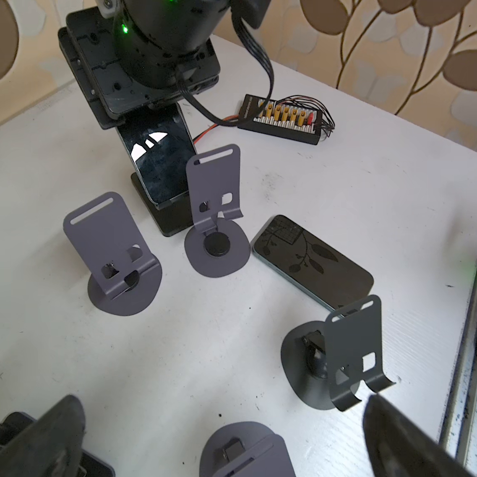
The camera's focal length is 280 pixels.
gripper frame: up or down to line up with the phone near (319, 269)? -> Move down.
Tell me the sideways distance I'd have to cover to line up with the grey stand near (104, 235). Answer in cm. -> 11.2 centimeters left, roughly.
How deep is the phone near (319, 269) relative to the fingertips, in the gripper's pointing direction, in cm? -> 24.1 centimeters more.
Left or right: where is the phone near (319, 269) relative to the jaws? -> Right, no doubt.
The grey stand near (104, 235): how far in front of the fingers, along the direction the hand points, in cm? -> 17.7 centimeters.
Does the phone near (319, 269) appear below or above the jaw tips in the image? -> In the image, the phone near (319, 269) is above the jaw tips.
